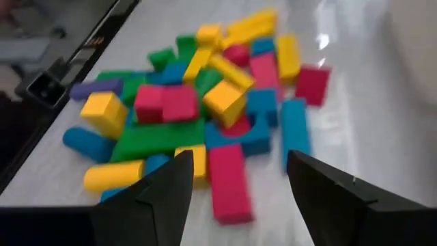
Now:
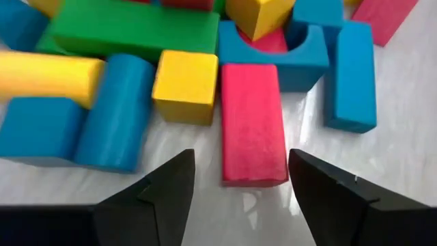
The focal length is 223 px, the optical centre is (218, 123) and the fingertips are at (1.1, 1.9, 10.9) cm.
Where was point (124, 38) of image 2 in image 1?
[155, 146]
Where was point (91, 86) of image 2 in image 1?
[140, 176]
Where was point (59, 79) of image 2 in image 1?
[123, 175]
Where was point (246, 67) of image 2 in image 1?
[222, 148]
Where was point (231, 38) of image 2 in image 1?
[211, 133]
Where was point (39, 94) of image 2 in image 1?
[114, 186]
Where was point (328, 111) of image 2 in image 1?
[282, 162]
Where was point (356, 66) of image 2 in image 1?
[294, 129]
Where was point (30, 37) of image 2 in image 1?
[107, 154]
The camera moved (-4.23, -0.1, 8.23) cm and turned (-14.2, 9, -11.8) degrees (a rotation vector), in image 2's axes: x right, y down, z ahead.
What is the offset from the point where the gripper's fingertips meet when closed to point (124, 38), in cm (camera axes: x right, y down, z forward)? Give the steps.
Same point in image 1: (155, 146)
Lens distortion: small
Corrected for the turn = (155, 146) rotated by (14.2, -9, 11.8) degrees = (116, 72)
Parallax in y = 72 - 38 = 34 px
Pixels from centre = 72 - 123 = -51 px
Depth = (focal length · move down - pixels from centre · move ahead) / parallax = (223 · (-0.1) - (-51) · 8.23) / 34 = (-22.3 - (-419.73)) / 34 = 397.43 / 34 = 11.7 cm
Right of the camera = (x - centre x) · depth / focal length = (124 - 218) · 11.7 / 223 = -4.9 cm
Down from the camera = (y - centre y) · depth / focal length = (38 - 123) · 11.7 / 223 = -4.5 cm
Offset = (right, down, depth) - fingertips = (-4.9, -4.5, 11.7) - (1.1, 1.9, 10.9) = (-6.0, -6.4, 0.8) cm
Between the fingers? no
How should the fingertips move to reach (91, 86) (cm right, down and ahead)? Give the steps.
Same point in image 1: (140, 176)
Lens distortion: small
Corrected for the turn = (140, 176) rotated by (14.2, -9, 11.8) degrees = (96, 100)
Parallax in y = 100 - 86 = 14 px
Pixels from centre = 100 - 123 = -23 px
Depth = (focal length · move down - pixels from centre · move ahead) / parallax = (223 · (-0.1) - (-23) · 8.23) / 14 = (-22.3 - (-189.29)) / 14 = 166.99 / 14 = 11.9 cm
Right of the camera = (x - centre x) · depth / focal length = (91 - 218) · 11.9 / 223 = -6.8 cm
Down from the camera = (y - centre y) · depth / focal length = (86 - 123) · 11.9 / 223 = -2.0 cm
Offset = (right, down, depth) - fingertips = (-6.8, -2.0, 11.9) - (1.1, 1.9, 10.9) = (-7.9, -3.9, 1.0) cm
Between the fingers? no
